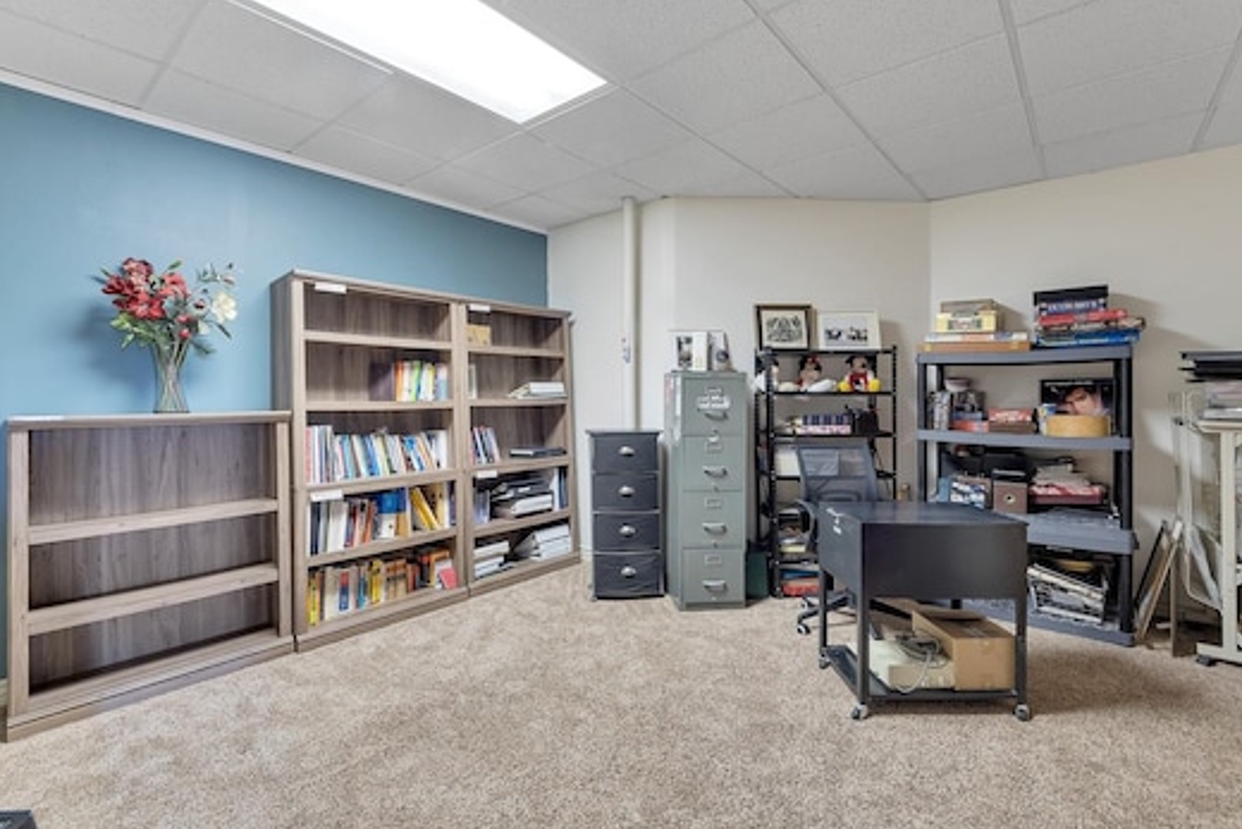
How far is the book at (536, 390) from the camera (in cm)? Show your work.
Edge pixels: (507, 394), (566, 392)
Actual size: about 39.7 cm
Size in pixels = sqrt((566 - 507)^2 + (394 - 392)^2) = 59 px
Focal length: about 560 px
Depth = focal length * actual size / size in pixels = 560 * 39.7 / 59 = 376.8 cm
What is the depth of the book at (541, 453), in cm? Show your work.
Edge pixels: (508, 454), (567, 451)
Actual size: about 39.1 cm
Size in pixels = sqrt((567 - 508)^2 + (454 - 451)^2) = 59 px
Depth = focal length * actual size / size in pixels = 560 * 39.1 / 59 = 371.1 cm
